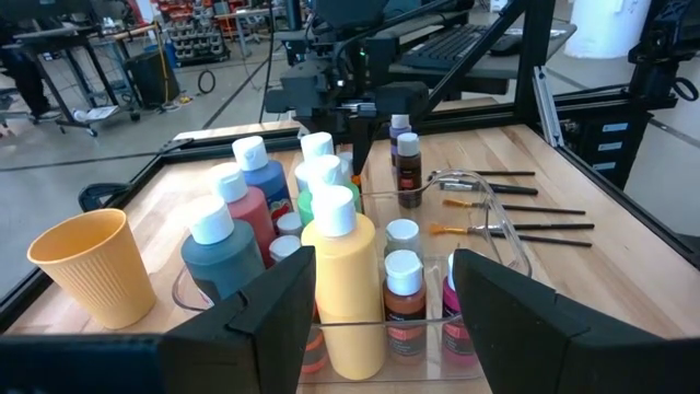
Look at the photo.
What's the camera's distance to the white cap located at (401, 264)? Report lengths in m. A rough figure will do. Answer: 0.26 metres
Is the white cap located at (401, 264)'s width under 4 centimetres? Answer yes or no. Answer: yes
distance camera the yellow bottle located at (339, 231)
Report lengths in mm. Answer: 221 millimetres
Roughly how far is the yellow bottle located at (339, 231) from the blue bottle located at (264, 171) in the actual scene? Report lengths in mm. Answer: 128 millimetres
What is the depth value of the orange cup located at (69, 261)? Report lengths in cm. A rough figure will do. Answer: 30 centimetres
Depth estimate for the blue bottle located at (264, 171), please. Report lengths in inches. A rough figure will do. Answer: 12 inches
